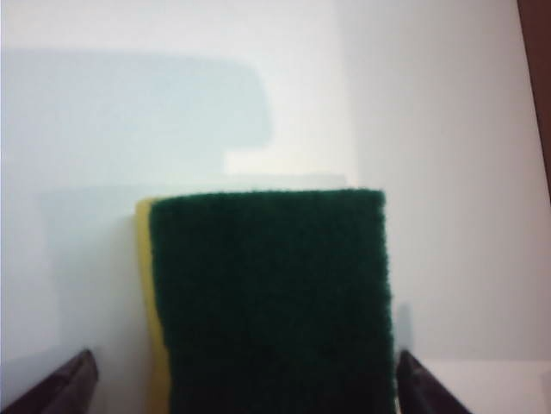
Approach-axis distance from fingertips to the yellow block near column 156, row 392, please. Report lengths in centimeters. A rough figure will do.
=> 1
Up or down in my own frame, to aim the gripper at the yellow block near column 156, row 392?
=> down
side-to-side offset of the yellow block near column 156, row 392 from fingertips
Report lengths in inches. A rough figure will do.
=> 1 to the left
